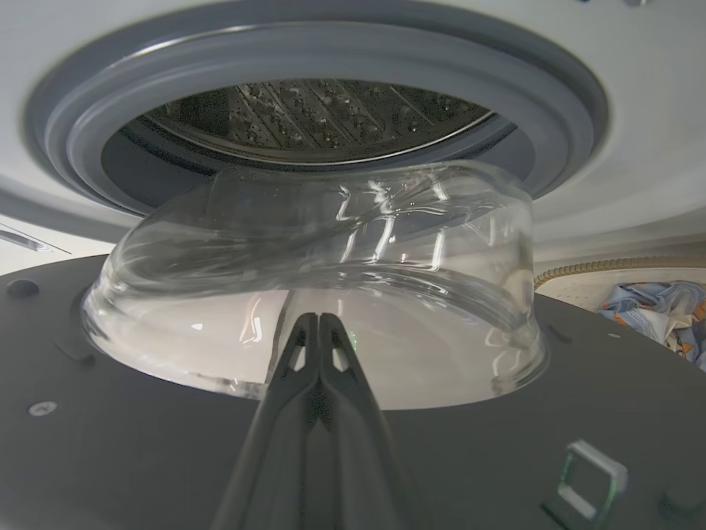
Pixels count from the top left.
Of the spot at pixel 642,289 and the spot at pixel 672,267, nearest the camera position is the spot at pixel 672,267.
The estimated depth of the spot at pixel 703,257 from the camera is 36.6 centimetres.
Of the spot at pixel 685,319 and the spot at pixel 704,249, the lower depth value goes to the spot at pixel 704,249.
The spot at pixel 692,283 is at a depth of 44.8 centimetres.
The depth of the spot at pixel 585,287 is 49.5 centimetres.
